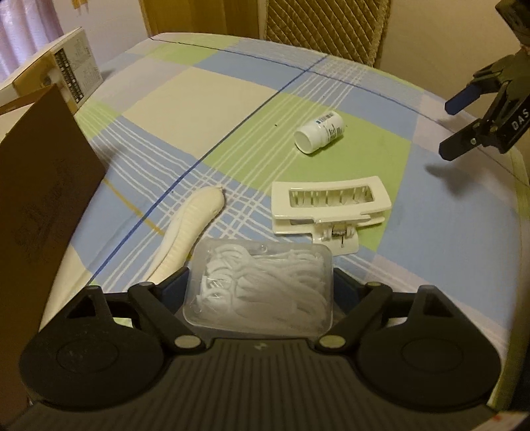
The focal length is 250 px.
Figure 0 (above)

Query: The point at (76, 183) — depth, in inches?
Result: 7.3
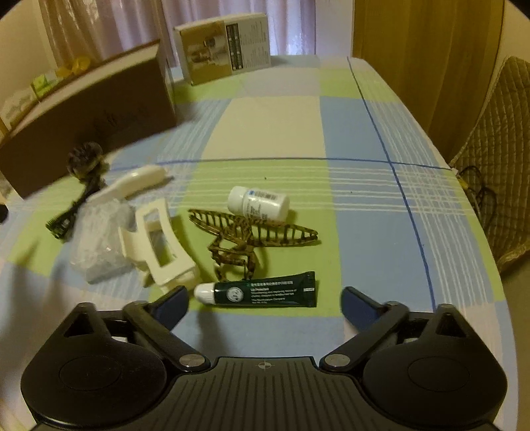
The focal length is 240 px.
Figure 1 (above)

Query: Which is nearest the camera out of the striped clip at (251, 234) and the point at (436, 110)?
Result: striped clip at (251, 234)
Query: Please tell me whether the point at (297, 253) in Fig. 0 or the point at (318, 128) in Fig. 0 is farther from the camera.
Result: point at (318, 128) in Fig. 0
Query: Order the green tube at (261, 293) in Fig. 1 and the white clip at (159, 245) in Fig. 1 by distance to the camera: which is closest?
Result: green tube
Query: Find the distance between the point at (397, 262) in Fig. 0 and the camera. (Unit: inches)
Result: 6.4
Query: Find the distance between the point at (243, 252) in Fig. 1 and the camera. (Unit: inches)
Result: 7.4
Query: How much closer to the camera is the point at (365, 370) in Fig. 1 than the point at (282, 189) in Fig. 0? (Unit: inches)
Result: 4.7
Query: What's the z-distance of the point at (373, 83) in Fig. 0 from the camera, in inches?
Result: 11.7
